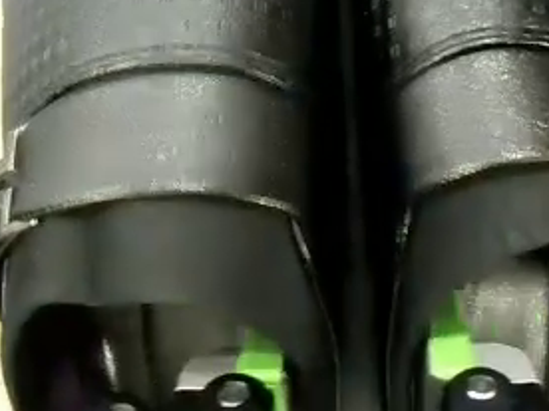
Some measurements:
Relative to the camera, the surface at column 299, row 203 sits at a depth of 12.2 centimetres.
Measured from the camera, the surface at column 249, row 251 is 11.5 centimetres away.
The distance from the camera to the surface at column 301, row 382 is 12.0 centimetres.
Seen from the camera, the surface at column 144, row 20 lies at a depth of 12.4 centimetres.
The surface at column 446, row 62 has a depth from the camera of 11.9 centimetres.
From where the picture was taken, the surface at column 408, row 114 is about 12.3 centimetres away.
